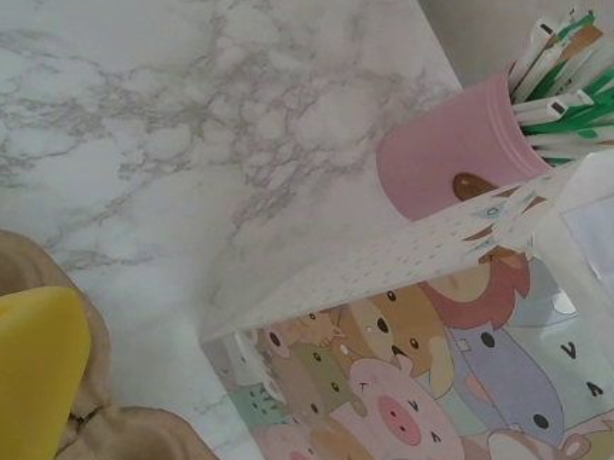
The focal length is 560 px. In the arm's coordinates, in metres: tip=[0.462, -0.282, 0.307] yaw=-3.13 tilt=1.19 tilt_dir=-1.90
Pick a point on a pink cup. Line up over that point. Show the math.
Pink cup: pixel (472, 136)
Where the gripper would land: (14, 425)
Error right in the image ≈ 0.251 m
Error up in the image ≈ 0.228 m
Image right, in the arm's axes = (cos(yaw), sin(yaw)) = (cos(-3.13), sin(-3.13)) = (-1.000, -0.012)
Image up, in the arm's axes = (-sin(yaw), cos(yaw)) = (0.012, -1.000)
Move = error right × image right + error up × image up = 0.251 × (-1.000, -0.012) + 0.228 × (0.012, -1.000) = (-0.248, -0.231) m
Goal = tip + move = (0.462, -0.282) + (-0.248, -0.231) = (0.214, -0.513) m
Length of the move = √((-0.248)² + (-0.231)²) = 0.339 m
Lined up to begin with (within 0.02 m)? 0.339 ≥ 0.02, so no
